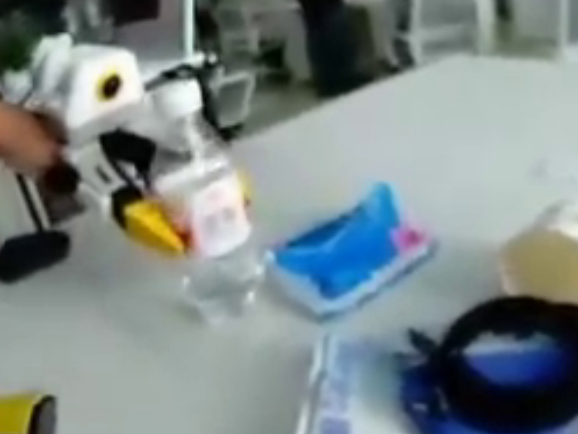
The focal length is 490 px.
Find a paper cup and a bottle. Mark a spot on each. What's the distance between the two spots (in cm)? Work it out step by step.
Paper cup: at (558, 263), depth ≈ 28.1 cm
Bottle: at (196, 179), depth ≈ 30.5 cm
Gap in the image plane ≈ 23.3 cm
Depth gap = 30.5 − 28.1 = 2.4 cm
Distance = √(gap in the image plane² + depth gap²) = √(23.3² + 2.4²) = 23.4 cm
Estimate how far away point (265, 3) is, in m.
4.551
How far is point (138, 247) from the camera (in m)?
0.478
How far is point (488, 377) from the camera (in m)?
0.245
